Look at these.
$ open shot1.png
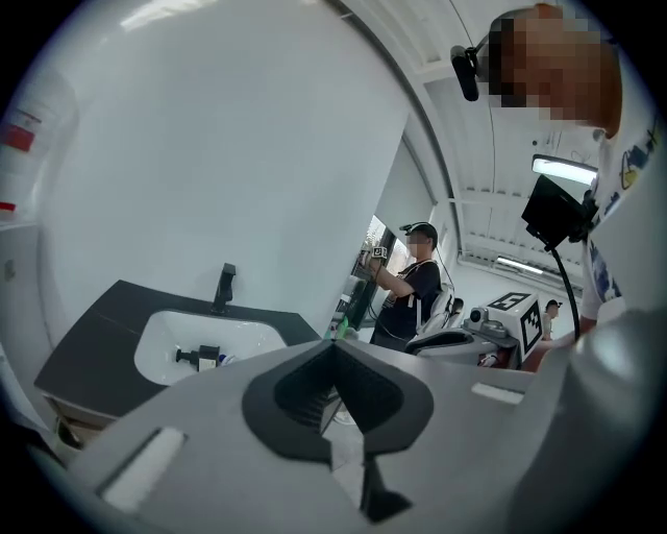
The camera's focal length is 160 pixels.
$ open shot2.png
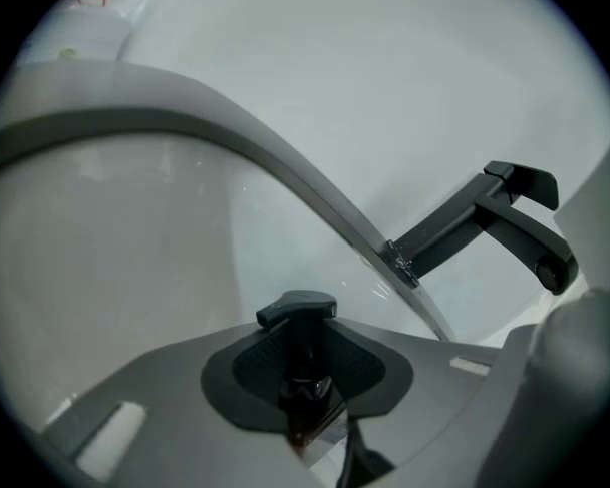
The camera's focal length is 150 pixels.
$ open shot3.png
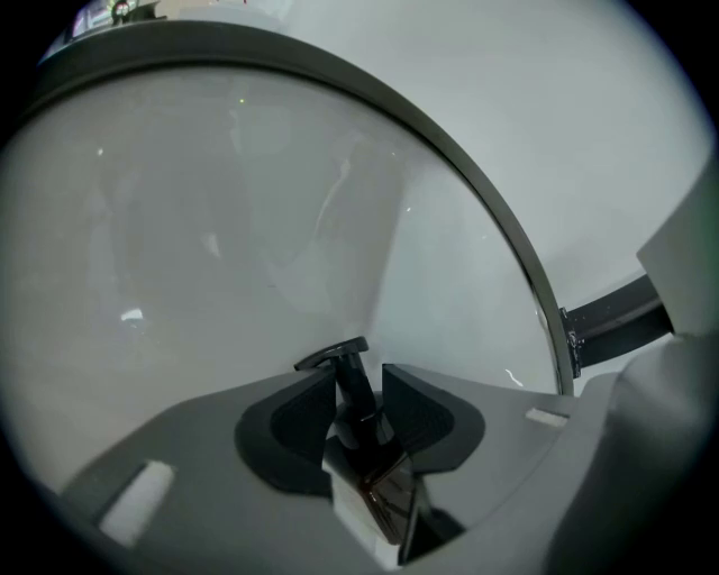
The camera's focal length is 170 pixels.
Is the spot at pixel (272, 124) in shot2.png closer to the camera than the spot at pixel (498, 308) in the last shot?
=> no
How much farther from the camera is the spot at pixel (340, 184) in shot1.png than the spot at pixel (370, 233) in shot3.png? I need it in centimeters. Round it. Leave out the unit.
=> 68
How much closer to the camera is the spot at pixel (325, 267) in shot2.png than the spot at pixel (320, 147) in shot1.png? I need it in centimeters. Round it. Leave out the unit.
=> 51
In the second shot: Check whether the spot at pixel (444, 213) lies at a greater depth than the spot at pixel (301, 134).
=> no
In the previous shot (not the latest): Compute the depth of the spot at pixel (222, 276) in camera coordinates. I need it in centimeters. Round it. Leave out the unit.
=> 12
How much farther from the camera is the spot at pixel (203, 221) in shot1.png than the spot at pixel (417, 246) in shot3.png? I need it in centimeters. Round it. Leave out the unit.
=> 36
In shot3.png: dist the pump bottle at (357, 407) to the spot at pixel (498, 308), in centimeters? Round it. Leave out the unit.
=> 11
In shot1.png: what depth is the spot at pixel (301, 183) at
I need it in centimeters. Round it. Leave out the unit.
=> 64
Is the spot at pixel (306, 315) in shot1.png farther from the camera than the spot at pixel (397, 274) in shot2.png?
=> yes
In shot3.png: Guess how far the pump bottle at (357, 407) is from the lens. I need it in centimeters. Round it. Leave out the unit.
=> 9
